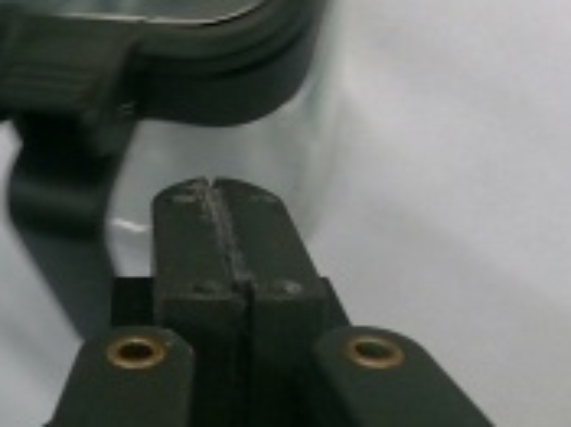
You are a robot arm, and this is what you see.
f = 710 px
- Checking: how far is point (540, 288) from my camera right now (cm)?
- 18 centimetres
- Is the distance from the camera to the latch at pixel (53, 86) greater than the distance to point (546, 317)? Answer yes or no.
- no
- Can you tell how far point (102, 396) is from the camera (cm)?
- 6 centimetres
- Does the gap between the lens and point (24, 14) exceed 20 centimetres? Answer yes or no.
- no
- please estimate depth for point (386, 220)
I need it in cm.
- 19 centimetres
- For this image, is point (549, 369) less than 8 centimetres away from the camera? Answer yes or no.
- no
